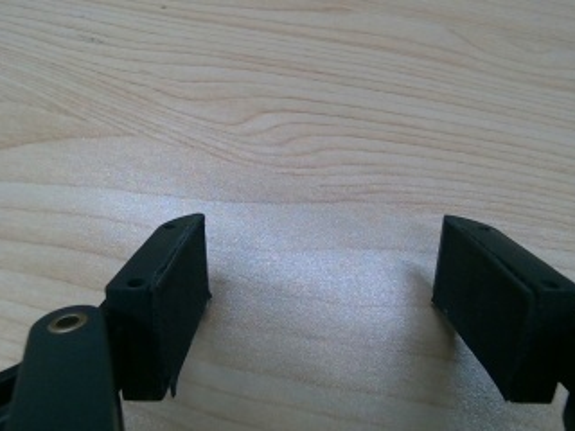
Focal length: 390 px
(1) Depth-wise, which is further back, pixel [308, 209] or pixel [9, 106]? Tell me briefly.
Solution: Looking at pixel [308, 209] and pixel [9, 106], the one further back is pixel [9, 106].
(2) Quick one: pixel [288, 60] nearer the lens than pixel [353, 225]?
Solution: No
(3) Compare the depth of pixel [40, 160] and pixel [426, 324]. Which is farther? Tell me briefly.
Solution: Given pixel [40, 160] and pixel [426, 324], the farther one from the lens is pixel [40, 160].
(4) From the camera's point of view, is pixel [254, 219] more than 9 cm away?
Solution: Yes
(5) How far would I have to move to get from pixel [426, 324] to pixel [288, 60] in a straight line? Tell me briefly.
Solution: A straight line from pixel [426, 324] to pixel [288, 60] would be 11.0 cm long.
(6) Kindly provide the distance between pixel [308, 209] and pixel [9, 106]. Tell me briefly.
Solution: As the crow flies, pixel [308, 209] to pixel [9, 106] is 11.6 cm.
